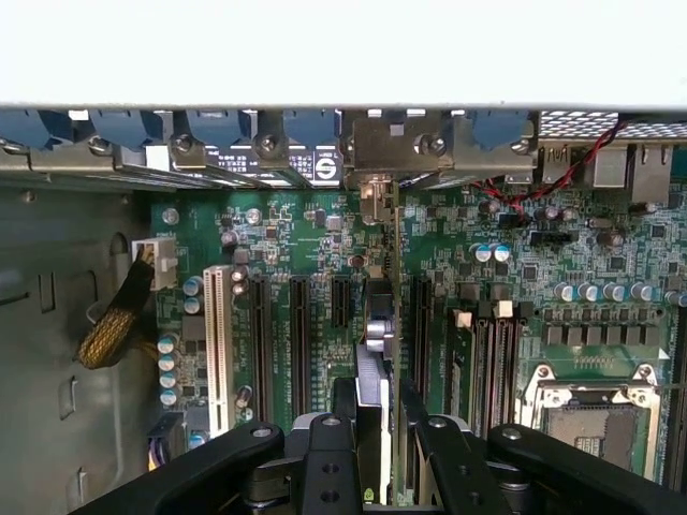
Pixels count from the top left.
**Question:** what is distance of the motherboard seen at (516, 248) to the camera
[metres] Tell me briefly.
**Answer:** The distance between the lens and the motherboard seen at (516, 248) is 0.216 m.

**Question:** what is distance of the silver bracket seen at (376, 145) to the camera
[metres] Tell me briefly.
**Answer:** The distance between the lens and the silver bracket seen at (376, 145) is 0.103 m.

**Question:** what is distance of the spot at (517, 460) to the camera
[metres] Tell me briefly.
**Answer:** The distance between the lens and the spot at (517, 460) is 0.095 m.

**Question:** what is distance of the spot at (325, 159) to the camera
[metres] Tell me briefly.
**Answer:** The distance between the lens and the spot at (325, 159) is 0.211 m.

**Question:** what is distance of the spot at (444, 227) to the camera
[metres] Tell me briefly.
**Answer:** The distance between the lens and the spot at (444, 227) is 0.214 m.

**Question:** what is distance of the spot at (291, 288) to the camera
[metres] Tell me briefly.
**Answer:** The distance between the lens and the spot at (291, 288) is 0.210 m.

